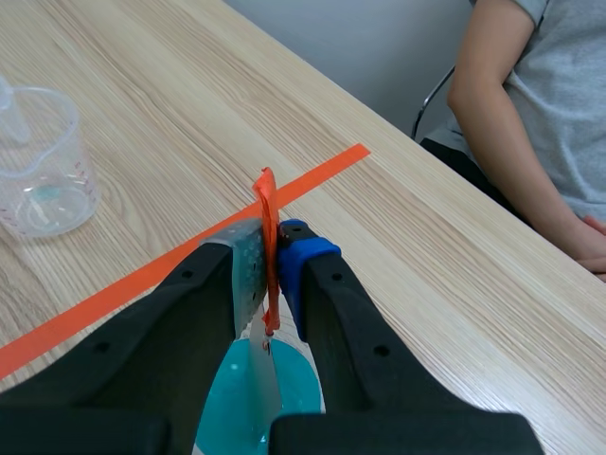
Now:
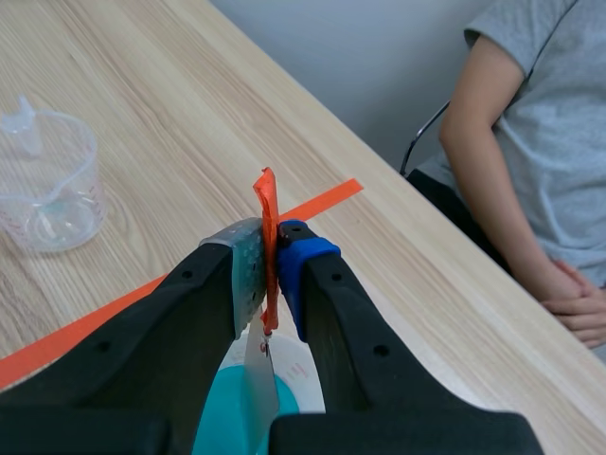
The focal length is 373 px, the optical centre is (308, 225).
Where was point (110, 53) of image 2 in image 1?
[96, 38]
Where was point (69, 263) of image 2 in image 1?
[65, 248]
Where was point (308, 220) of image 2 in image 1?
[314, 188]
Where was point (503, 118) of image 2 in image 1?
[514, 73]
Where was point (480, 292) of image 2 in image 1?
[505, 250]
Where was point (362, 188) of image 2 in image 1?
[369, 152]
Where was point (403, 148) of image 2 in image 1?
[411, 122]
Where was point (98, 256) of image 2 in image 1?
[95, 239]
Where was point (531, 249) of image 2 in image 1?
[556, 207]
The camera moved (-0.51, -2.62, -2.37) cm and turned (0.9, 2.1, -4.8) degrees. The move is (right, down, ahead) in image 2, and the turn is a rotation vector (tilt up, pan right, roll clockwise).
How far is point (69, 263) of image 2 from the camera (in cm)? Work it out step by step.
In image 1: (65, 248)
Lens distortion: small
With the camera's turn undone = (65, 248) rotated by (-0.9, -2.1, 4.8) degrees = (44, 233)
Parallax in y = 233 - 263 = -30 px
Pixels from centre = 233 - 225 = 8 px
Depth = (focal length * move down - pixels from centre * move ahead) / parallax = (373 * (-2.62) - 8 * (-2.37)) / (-30) = (-977.26 - (-18.96)) / (-30) = -958.3 / (-30) = 31.9 cm
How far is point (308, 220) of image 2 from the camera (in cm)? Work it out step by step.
In image 1: (314, 188)
Lens distortion: small
With the camera's turn undone = (314, 188) rotated by (-0.9, -2.1, 4.8) degrees = (303, 194)
Parallax in y = 194 - 220 = -26 px
Pixels from centre = 194 - 225 = -31 px
Depth = (focal length * move down - pixels from centre * move ahead) / parallax = (373 * (-2.62) - (-31) * (-2.37)) / (-26) = (-977.26 - 73.47) / (-26) = -1050.73 / (-26) = 40.4 cm
